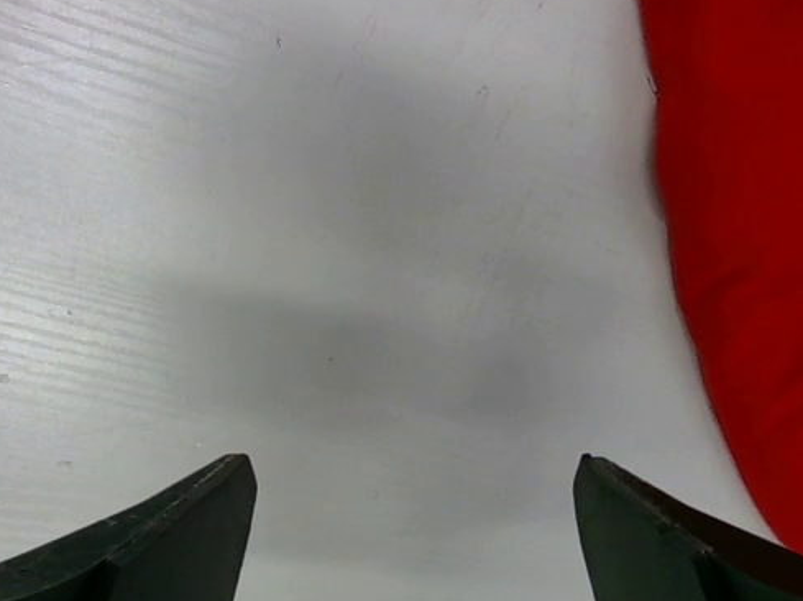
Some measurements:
For the fingertips to be even with the red cloth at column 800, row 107, the arm must advance 90 mm.
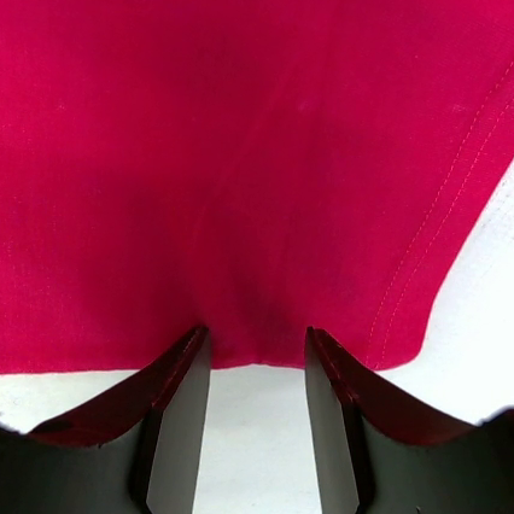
For the fingertips to be even with the crimson cloth at column 116, row 165, the arm must advance 10 mm.
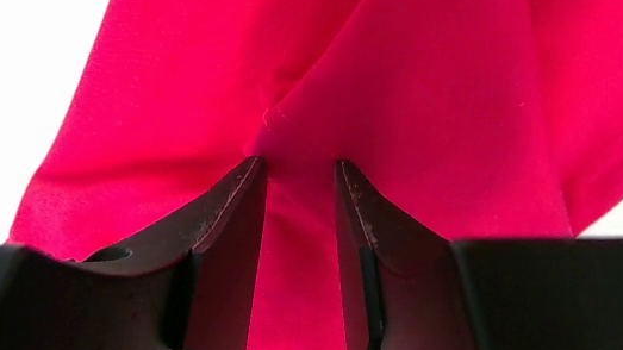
For the fingertips to be even with the crimson cloth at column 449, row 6, the arm must advance 28 mm.
